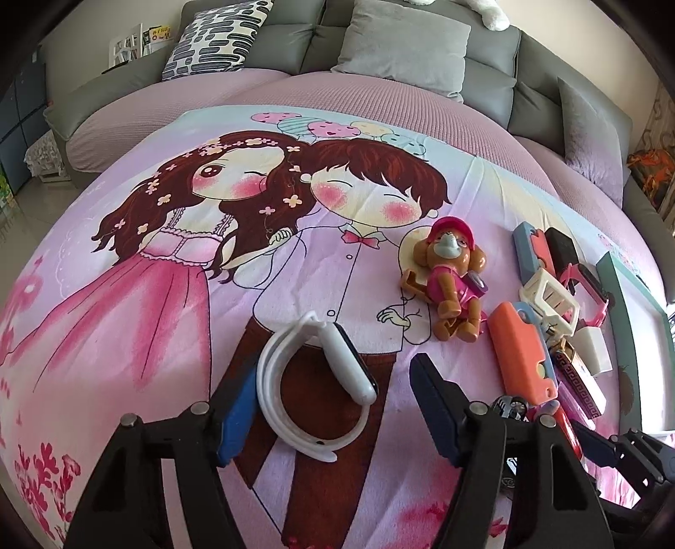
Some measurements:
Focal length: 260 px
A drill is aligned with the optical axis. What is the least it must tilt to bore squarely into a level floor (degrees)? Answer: 38
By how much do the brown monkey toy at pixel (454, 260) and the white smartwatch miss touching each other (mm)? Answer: 51
